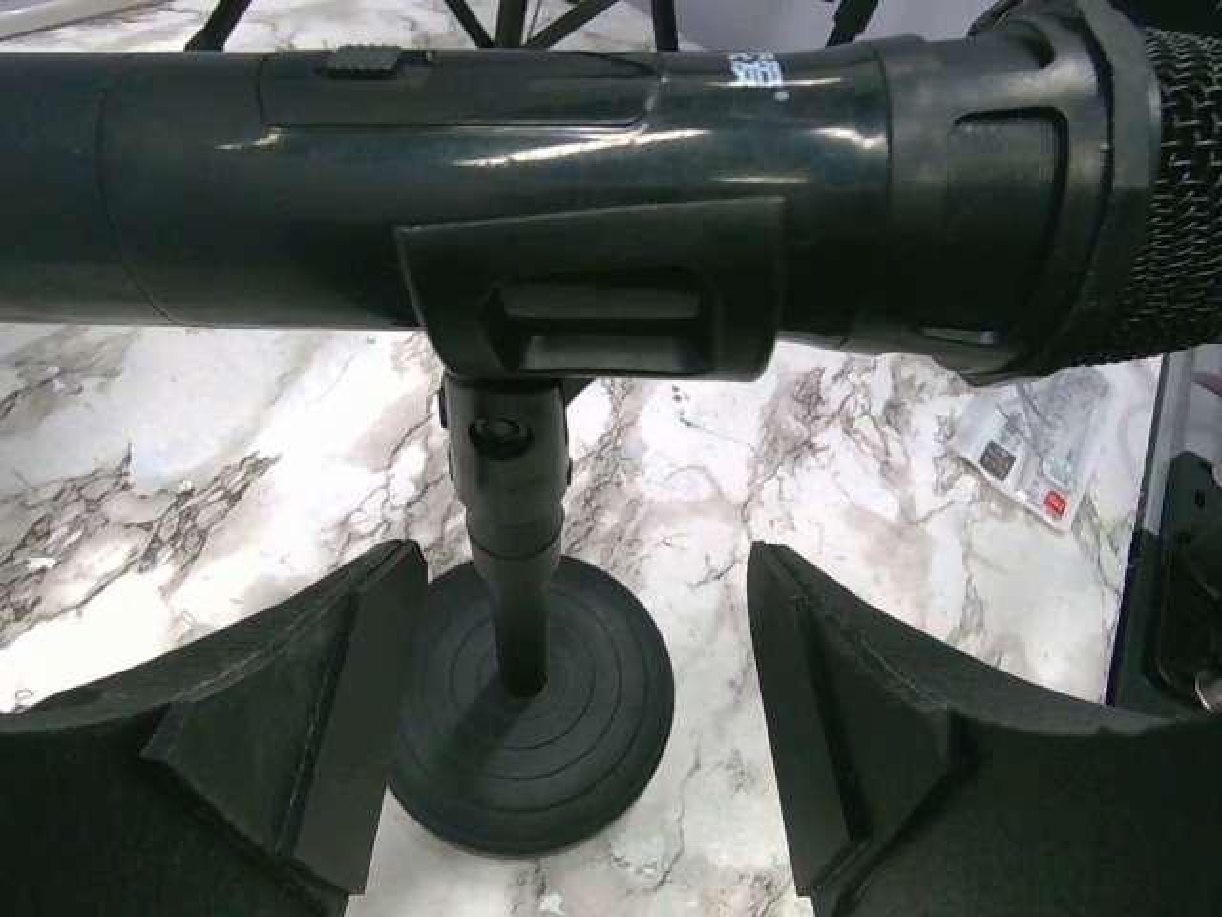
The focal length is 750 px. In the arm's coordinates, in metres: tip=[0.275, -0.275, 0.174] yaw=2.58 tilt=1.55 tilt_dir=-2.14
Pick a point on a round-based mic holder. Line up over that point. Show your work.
Round-based mic holder: at (537, 717)
Going straight down, the gripper lands at: (499, 771)
Error right in the picture ≈ 0.012 m
Error up in the picture ≈ 0.019 m
Picture right, in the arm's axes = (cos(yaw), sin(yaw)) = (cos(2.58), sin(2.58)) = (-0.846, 0.533)
Picture up, in the arm's axes = (-sin(yaw), cos(yaw)) = (-0.533, -0.846)
Move = error right × picture right + error up × picture up = 0.012 × (-0.846, 0.533) + 0.019 × (-0.533, -0.846) = (-0.020, -0.010) m
Target = tip + move = (0.275, -0.275) + (-0.020, -0.010) = (0.255, -0.285) m
Length of the move = √((-0.020)² + (-0.010)²) = 0.022 m
Lined up already (within 0.02 m)? 0.022 ≥ 0.02, so no
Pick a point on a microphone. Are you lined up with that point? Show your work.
Microphone: at (990, 201)
Going straight down, the gripper lands at: (499, 771)
Error right in the picture ≈ 0.040 m
Error up in the picture ≈ 0.015 m
Picture right, in the arm's axes = (cos(yaw), sin(yaw)) = (cos(2.58), sin(2.58)) = (-0.846, 0.533)
Picture up, in the arm's axes = (-sin(yaw), cos(yaw)) = (-0.533, -0.846)
Move = error right × picture right + error up × picture up = 0.040 × (-0.846, 0.533) + 0.015 × (-0.533, -0.846) = (-0.042, 0.009) m
Target = tip + move = (0.275, -0.275) + (-0.042, 0.009) = (0.233, -0.266) m
Length of the move = √((-0.042)² + 0.009²) = 0.043 m
Lined up (within 0.02 m)? 0.043 ≥ 0.02, so no
